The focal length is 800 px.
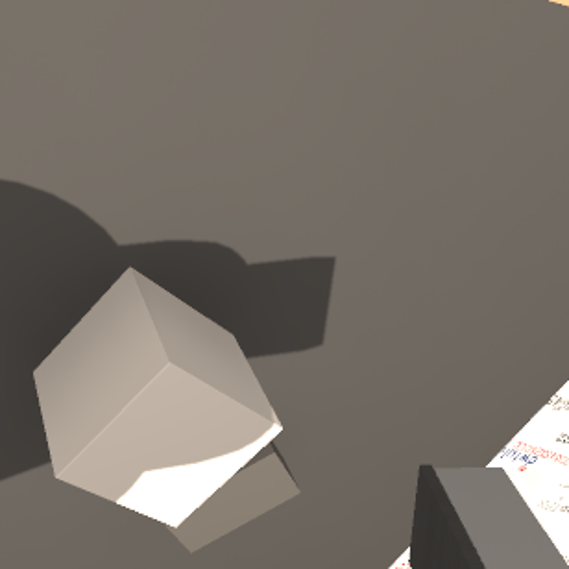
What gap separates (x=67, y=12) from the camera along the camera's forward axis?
17.8cm

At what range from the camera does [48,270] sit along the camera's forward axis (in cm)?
21.0

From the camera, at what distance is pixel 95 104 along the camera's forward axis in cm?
19.1

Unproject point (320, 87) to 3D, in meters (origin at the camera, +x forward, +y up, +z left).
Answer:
(0.212, 0.049, -0.009)

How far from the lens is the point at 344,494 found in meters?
0.313

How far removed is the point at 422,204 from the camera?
0.805 feet

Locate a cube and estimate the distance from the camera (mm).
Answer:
(150, 403), 191 mm

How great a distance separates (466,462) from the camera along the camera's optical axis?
33.0 cm

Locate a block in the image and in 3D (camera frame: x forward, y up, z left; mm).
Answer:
(239, 499), at (264, -72, 15)

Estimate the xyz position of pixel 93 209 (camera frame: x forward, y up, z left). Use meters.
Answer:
(0.206, 0.019, 0.049)

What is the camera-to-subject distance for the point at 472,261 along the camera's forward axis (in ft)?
0.873

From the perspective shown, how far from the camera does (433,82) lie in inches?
8.81
